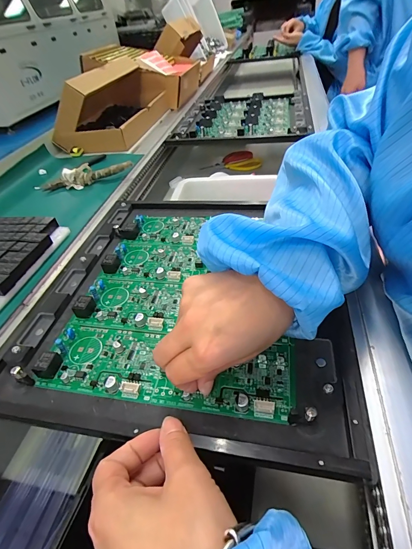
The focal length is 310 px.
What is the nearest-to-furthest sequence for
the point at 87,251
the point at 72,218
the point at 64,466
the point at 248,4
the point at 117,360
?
the point at 117,360
the point at 64,466
the point at 87,251
the point at 72,218
the point at 248,4

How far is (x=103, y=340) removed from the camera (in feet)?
1.003

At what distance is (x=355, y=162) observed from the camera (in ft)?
0.882

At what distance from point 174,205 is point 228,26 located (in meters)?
1.406

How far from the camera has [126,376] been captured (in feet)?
0.899

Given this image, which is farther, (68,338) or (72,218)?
(72,218)

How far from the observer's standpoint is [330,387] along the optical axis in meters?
0.232

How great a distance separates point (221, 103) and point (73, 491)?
0.852 m

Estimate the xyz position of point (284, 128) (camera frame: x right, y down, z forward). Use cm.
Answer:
(16.7, -31.1, 65.9)

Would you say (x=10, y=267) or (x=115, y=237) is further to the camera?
(x=115, y=237)

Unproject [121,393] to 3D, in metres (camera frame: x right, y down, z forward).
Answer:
(-0.072, 0.101, 0.262)

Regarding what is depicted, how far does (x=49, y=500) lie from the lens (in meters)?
0.297

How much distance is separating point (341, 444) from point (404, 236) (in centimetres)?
15.3

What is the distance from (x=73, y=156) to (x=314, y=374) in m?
0.628

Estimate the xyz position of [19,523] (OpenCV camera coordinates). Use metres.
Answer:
(-0.174, 0.232, 0.289)

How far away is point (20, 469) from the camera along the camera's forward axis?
0.319 metres

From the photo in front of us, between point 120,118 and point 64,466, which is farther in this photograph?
point 120,118

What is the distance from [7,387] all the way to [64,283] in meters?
0.127

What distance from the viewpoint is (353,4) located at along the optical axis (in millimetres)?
807

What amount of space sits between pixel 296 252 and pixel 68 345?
232mm

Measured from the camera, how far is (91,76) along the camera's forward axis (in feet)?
2.007

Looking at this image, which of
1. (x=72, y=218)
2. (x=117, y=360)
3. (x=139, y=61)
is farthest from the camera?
(x=139, y=61)

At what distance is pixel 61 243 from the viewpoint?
0.412 meters
